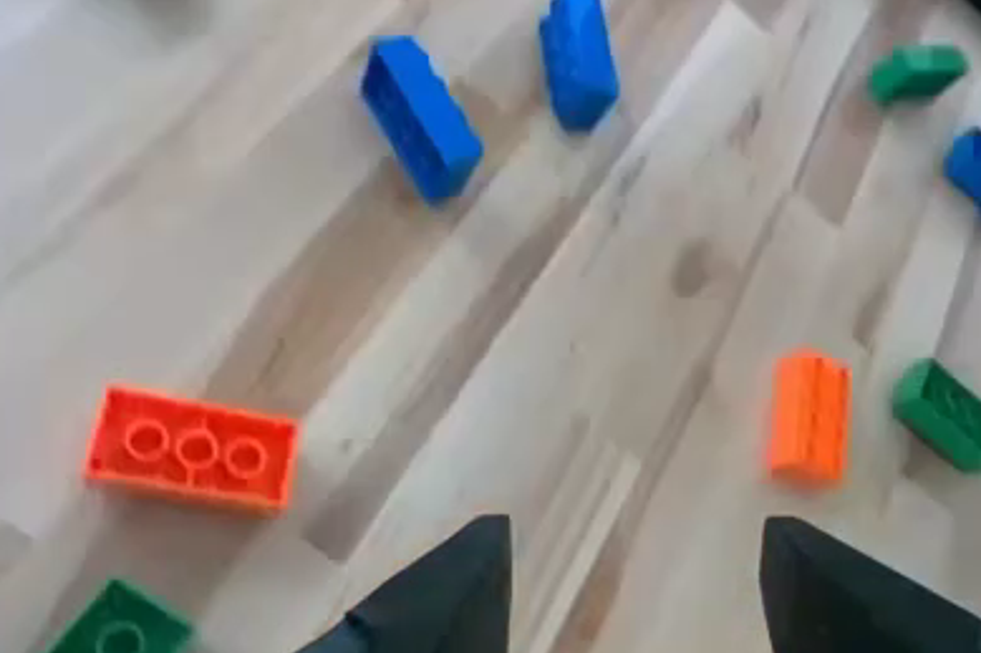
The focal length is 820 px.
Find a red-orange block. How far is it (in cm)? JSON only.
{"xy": [180, 447], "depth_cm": 27.5}
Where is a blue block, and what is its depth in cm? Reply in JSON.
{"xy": [437, 147], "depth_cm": 34.9}
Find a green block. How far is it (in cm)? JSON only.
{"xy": [949, 417], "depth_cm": 44.8}
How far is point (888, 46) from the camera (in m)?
0.577
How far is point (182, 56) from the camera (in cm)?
34.5
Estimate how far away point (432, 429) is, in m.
0.341
